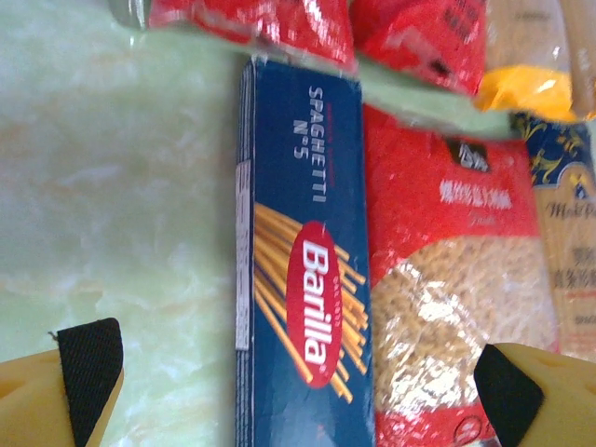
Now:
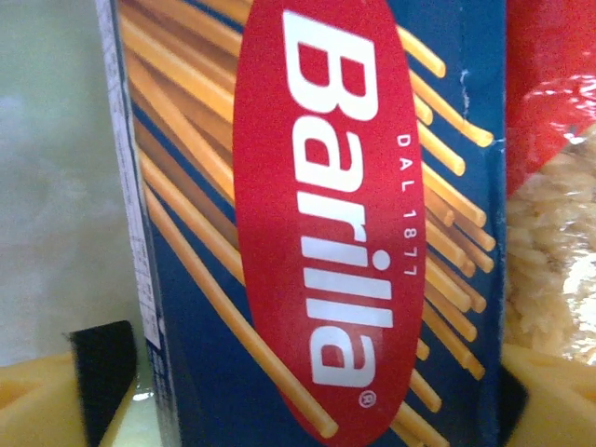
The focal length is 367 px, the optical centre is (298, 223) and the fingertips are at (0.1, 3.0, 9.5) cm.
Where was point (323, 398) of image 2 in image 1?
[308, 366]
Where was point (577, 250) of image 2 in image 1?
[393, 310]
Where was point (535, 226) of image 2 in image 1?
[380, 303]
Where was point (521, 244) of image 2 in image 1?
[376, 310]
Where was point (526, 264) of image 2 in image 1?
[378, 317]
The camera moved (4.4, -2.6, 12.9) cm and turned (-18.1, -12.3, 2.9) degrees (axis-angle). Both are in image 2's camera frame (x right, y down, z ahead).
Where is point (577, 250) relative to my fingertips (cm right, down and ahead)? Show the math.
In image 1: (393, 310)
Lens distortion: small
With the camera's turn undone = (393, 310) rotated by (18.1, 12.3, -2.9) degrees = (482, 187)
Shift in x = 482 - 577 = -95 px
Pixels from centre = 482 - 298 = 184 px
Depth = (focal length * move right - pixels from centre * move ahead) / shift = (367 * 4.4 - 184 * 12.9) / (-95) = (1614.8 - 2373.6) / (-95) = -758.8 / (-95) = 8.0 cm
Right of the camera = (x - centre x) * depth / focal length = (577 - 298) * 8.0 / 367 = 6.1 cm
Down from the camera = (y - centre y) * depth / focal length = (250 - 223) * 8.0 / 367 = 0.6 cm
Offset = (right, down, depth) - fingertips = (6.1, 0.6, 8.0) - (0.1, 3.0, 9.5) = (6.0, -2.4, -1.5) cm
Is that point where the fingertips would close? no
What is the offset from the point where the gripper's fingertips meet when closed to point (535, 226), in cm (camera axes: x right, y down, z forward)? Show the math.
In image 1: (380, 303)
Lens distortion: small
With the camera's turn undone = (380, 303) rotated by (18.1, 12.3, -2.9) degrees = (468, 180)
Shift in x = 468 - 535 = -67 px
Pixels from centre = 468 - 298 = 170 px
Depth = (focal length * move right - pixels from centre * move ahead) / shift = (367 * 4.4 - 170 * 12.9) / (-67) = (1614.8 - 2193) / (-67) = -578.2 / (-67) = 8.6 cm
Right of the camera = (x - centre x) * depth / focal length = (535 - 298) * 8.6 / 367 = 5.6 cm
Down from the camera = (y - centre y) * depth / focal length = (226 - 223) * 8.6 / 367 = 0.1 cm
Offset = (right, down, depth) - fingertips = (5.6, 0.1, 8.6) - (0.1, 3.0, 9.5) = (5.5, -2.9, -0.9) cm
Is that point where the fingertips would close? no
